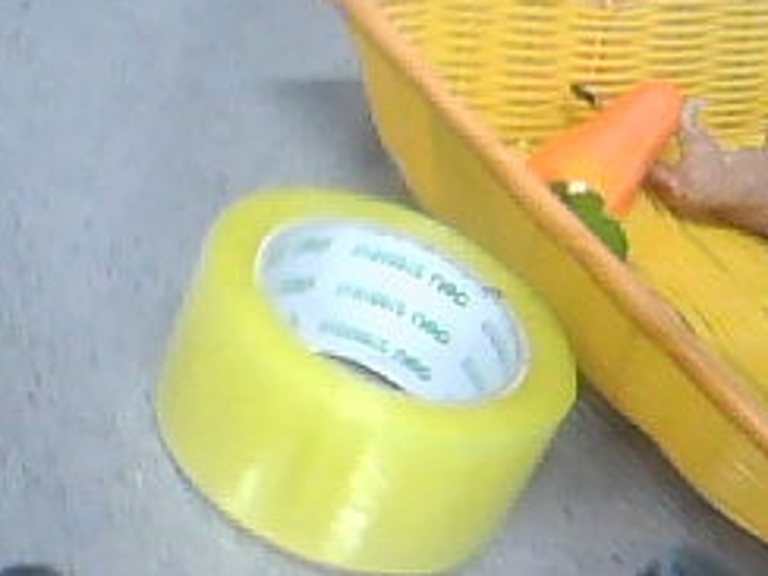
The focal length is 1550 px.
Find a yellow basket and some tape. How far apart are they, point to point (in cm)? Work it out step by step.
Yellow basket: pixel (766, 417), depth ≈ 42.7 cm
Tape: pixel (366, 385), depth ≈ 38.6 cm
Offset across the image ≈ 11.1 cm
Depth offset = 42.7 − 38.6 = 4.1 cm
Total distance = √(offset across the image² + depth offset²) = √(11.1² + 4.1²) = 11.8 cm
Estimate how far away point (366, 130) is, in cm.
58.5
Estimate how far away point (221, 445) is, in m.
0.399
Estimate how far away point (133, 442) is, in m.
0.415
